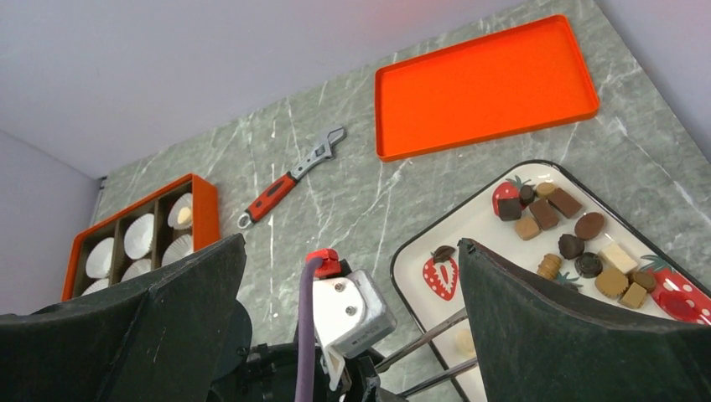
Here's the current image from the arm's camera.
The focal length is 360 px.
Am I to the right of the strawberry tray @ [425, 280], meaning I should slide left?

no

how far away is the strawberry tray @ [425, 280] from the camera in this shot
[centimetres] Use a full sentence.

Judging by eye, the strawberry tray @ [425, 280] is 48.2 cm from the camera.

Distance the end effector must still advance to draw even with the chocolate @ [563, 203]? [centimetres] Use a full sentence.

Projected onto the approach axis, the distance from the fingertips to the chocolate @ [563, 203] comes to 20.1 cm.

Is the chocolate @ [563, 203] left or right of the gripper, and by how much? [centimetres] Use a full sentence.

Laterally, the chocolate @ [563, 203] lies away from the gripper tips by 25.1 cm right.

